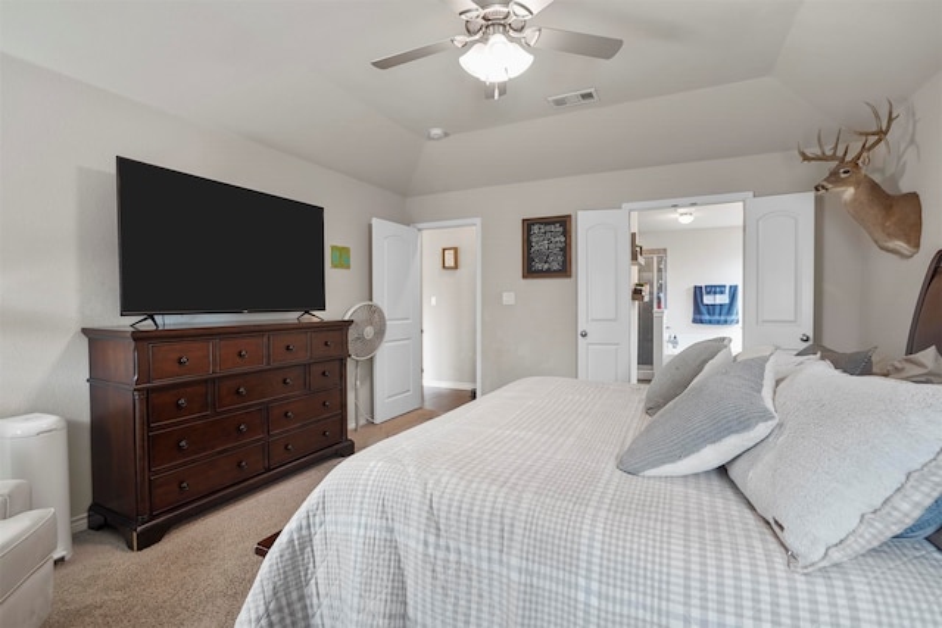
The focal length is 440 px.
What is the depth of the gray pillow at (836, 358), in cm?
168.4
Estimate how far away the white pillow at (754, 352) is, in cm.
190.4
